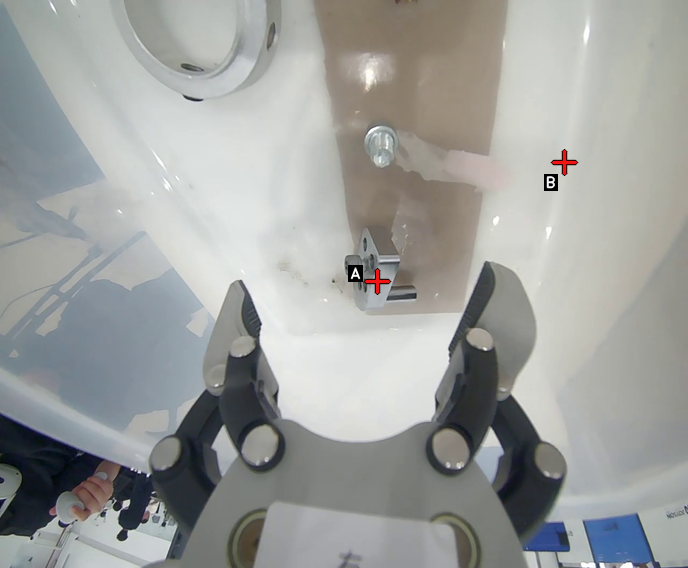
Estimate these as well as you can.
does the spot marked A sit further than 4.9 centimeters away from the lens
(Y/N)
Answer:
Y
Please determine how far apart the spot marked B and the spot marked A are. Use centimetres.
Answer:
Approx. 10 centimeters
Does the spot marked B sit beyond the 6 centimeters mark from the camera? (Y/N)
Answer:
Y
